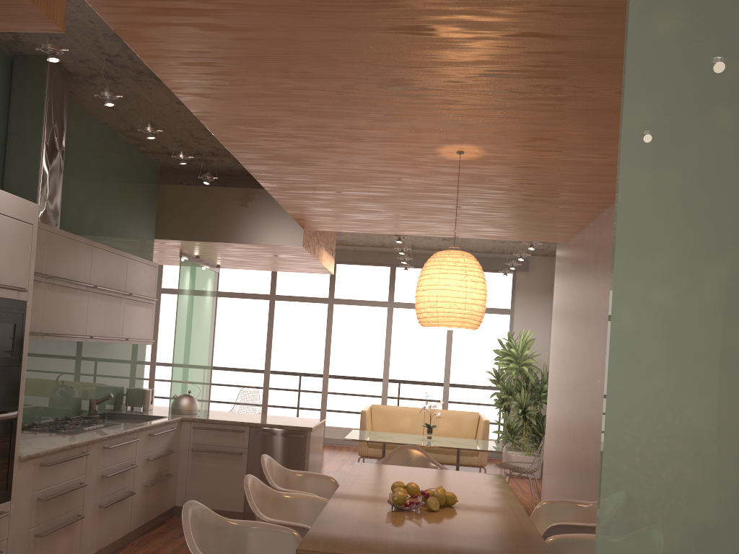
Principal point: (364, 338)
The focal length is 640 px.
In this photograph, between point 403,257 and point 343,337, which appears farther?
point 343,337

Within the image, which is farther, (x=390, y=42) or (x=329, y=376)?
(x=329, y=376)

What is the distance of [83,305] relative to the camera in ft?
15.1

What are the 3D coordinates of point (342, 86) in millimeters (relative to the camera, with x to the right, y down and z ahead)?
(-102, -1151, 2910)

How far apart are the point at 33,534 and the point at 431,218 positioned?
3793mm

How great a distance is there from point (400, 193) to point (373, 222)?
1.12 m

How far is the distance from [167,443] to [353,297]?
5764 mm

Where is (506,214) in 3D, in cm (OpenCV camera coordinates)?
(116, -101, 518)

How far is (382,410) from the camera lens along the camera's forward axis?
9483 millimetres

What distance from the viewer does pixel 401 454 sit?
518 centimetres

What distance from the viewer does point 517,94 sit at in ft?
9.38

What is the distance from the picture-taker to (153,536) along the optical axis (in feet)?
16.8

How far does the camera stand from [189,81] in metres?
2.97

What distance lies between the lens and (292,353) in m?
10.9

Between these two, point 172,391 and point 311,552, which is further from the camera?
point 172,391

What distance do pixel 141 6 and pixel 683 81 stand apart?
2047 millimetres

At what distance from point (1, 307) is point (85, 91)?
2276 mm

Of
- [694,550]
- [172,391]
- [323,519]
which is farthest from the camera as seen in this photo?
[172,391]

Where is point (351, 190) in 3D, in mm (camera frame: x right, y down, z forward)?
(-96, -1108, 4742)

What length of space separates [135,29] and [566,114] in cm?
195

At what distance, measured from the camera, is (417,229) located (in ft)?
19.7

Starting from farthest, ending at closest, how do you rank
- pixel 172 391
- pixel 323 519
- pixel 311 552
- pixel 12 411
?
pixel 172 391 → pixel 12 411 → pixel 323 519 → pixel 311 552

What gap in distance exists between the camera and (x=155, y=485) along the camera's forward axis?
5.30 metres
